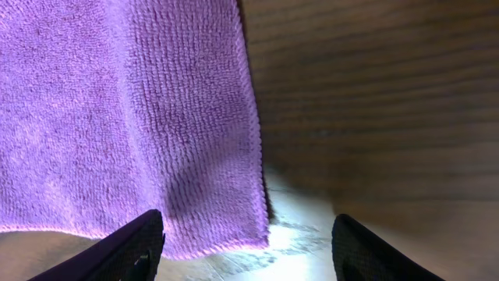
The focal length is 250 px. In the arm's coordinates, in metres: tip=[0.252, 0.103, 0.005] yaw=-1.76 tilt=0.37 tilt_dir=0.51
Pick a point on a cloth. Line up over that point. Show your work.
Cloth: pixel (130, 129)
Spot straight below the gripper: (256, 213)
Offset right in the image: about -0.058 m
Offset up in the image: about 0.036 m
Image right, in the arm's axes = (cos(yaw), sin(yaw)) = (cos(-1.76), sin(-1.76)) = (-0.188, -0.982)
Image up, in the arm's axes = (-sin(yaw), cos(yaw)) = (0.982, -0.188)
Move = offset right * image right + offset up * image up = -0.058 * (-0.188, -0.982) + 0.036 * (0.982, -0.188) = (0.046, 0.050) m
Target = tip + move = (0.252, 0.103) + (0.046, 0.050) = (0.298, 0.153) m
Length of the move = sqrt(0.046^2 + 0.050^2) = 0.068 m
Already lined up (within 0.02 m)? 0.068 >= 0.02, so no
